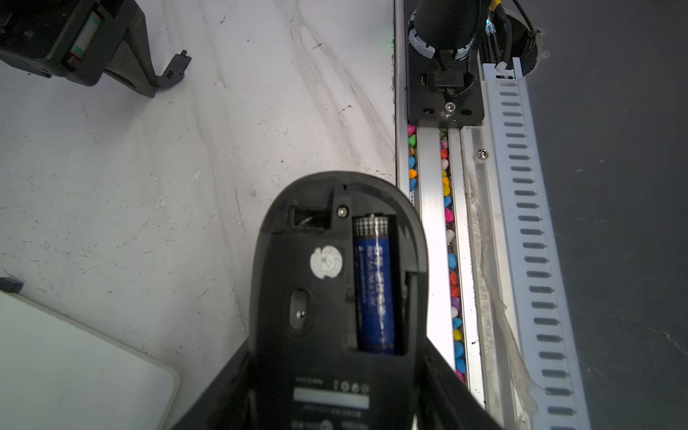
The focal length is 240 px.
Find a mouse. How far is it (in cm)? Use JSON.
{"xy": [335, 268], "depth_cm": 7.7}
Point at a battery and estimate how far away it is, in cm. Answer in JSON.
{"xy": [373, 283], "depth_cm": 7.8}
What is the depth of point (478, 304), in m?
0.192
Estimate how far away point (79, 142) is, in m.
0.235
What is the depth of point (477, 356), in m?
0.184
